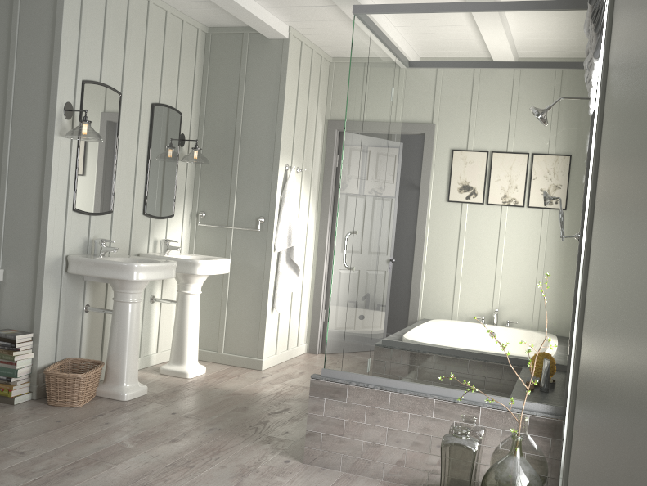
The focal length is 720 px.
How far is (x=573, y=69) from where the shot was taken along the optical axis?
10.9 feet

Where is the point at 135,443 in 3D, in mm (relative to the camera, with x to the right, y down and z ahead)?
(-998, 1060, 3814)

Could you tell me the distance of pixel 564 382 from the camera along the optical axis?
132 inches

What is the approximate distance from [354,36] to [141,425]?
2459mm

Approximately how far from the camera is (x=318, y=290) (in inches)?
267

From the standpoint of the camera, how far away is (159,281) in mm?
5685

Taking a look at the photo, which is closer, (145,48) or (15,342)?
(15,342)

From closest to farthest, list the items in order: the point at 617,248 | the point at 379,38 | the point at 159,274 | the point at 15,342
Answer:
the point at 617,248 < the point at 379,38 < the point at 15,342 < the point at 159,274

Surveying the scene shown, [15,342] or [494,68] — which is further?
[15,342]

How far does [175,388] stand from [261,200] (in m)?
1.68

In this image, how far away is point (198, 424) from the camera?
13.9 ft

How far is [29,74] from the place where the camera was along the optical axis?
4.47 meters

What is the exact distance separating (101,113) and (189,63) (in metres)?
1.25

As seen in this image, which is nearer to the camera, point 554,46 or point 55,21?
point 554,46

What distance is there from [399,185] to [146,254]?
8.20 feet

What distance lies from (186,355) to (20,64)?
7.66 feet

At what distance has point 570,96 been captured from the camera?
3339 mm

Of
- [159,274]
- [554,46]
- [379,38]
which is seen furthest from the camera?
[159,274]

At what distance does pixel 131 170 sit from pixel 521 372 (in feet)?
10.3

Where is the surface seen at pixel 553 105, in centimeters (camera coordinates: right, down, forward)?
(106, -63, 336)

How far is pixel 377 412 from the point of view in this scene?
360 cm

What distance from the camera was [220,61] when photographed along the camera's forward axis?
6.00 m

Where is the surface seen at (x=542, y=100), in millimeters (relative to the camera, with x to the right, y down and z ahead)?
(1019, -664, 3380)
